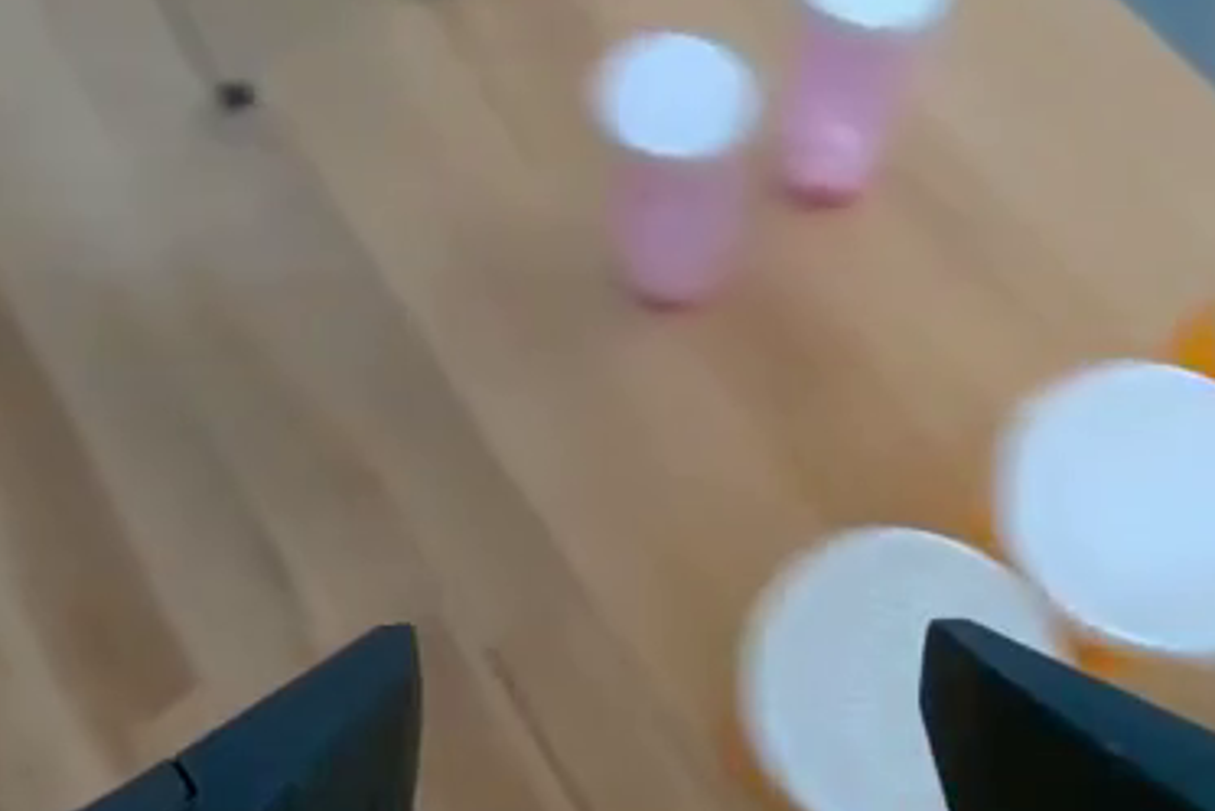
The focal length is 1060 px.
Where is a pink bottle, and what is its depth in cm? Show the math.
Pixel: (679, 102)
Endpoints: (614, 169), (744, 169)
Span in pixels = 744 - 614 = 130 px
Physical span ≈ 2.4 cm
Depth = focal length · physical span / span in pixels = 1060 · 2.4 / 130 = 19.6 cm
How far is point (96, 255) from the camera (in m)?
0.42
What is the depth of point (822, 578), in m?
0.15
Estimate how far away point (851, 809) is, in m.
0.14
